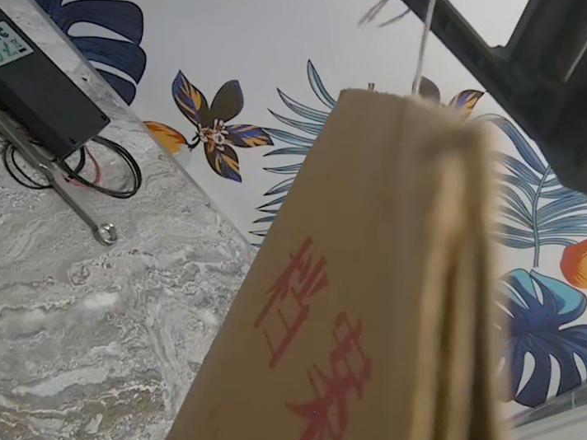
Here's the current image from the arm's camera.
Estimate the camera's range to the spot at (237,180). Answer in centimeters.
72.5 centimeters
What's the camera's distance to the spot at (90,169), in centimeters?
55.0 centimeters
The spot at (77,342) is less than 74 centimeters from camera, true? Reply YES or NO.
YES
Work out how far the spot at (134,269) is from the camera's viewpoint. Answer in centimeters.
52.9 centimeters
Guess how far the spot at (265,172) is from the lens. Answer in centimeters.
71.0 centimeters
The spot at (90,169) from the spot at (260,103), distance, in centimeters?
20.8 centimeters
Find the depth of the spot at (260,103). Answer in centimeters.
67.2 centimeters
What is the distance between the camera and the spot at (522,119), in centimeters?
19.9 centimeters
